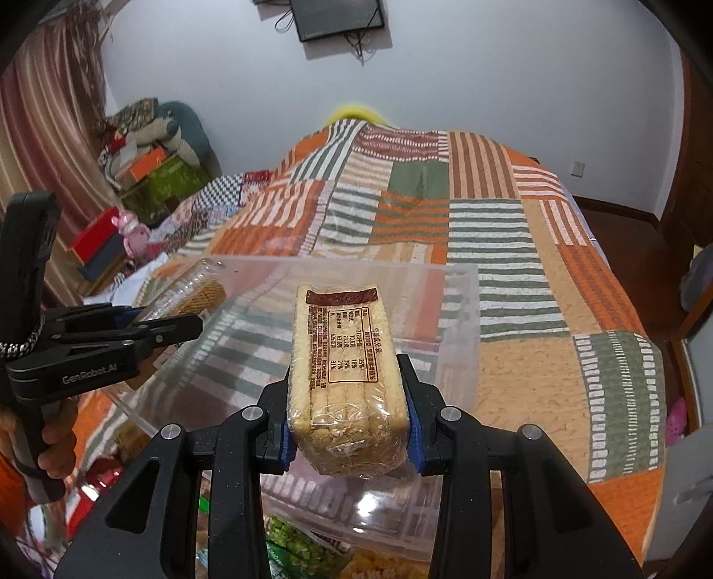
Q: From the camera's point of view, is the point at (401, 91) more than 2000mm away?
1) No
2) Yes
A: 1
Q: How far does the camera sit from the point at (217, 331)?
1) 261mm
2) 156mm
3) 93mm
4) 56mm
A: 1
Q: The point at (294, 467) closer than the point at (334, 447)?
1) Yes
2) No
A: 2
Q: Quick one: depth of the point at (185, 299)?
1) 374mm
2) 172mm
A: 2
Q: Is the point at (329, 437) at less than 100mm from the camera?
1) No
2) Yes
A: 2
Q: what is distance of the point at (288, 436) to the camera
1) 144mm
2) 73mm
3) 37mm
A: 2
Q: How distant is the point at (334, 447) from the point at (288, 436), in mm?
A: 16mm.
